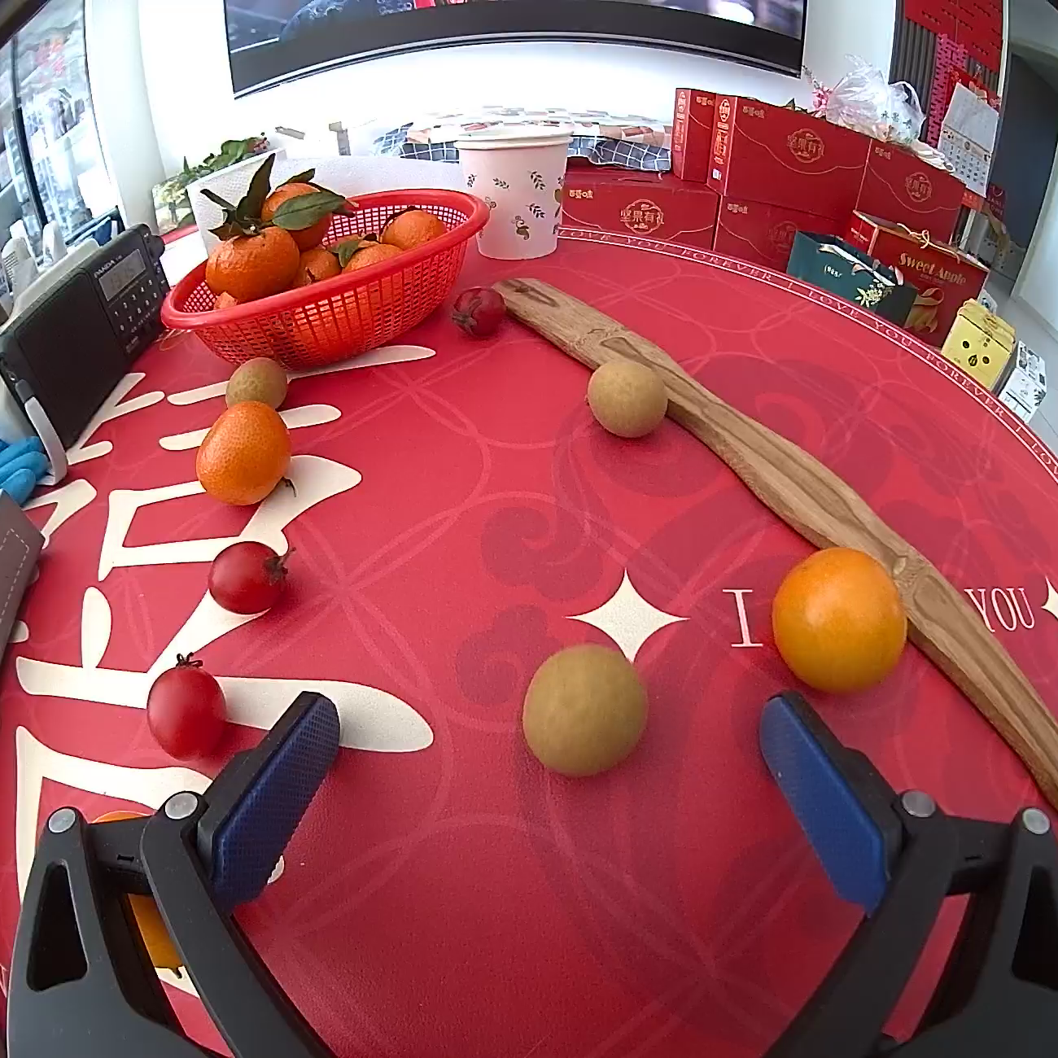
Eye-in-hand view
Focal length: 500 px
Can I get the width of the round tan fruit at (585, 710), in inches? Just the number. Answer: 1.0
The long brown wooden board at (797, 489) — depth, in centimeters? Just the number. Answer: 14.6
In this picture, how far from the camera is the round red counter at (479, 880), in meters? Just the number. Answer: 0.091
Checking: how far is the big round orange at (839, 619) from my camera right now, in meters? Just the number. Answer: 0.094
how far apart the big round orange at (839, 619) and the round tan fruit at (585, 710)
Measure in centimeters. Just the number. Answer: 5.8
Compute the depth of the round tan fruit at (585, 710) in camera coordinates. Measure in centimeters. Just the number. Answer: 9.0
